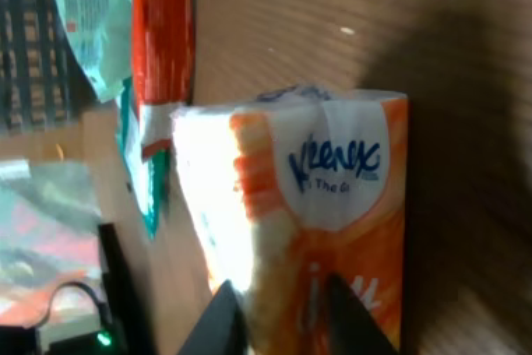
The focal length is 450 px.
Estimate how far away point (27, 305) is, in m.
0.993
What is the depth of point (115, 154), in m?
0.504
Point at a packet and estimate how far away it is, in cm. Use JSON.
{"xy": [293, 157], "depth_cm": 7.7}
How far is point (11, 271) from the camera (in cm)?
95.6
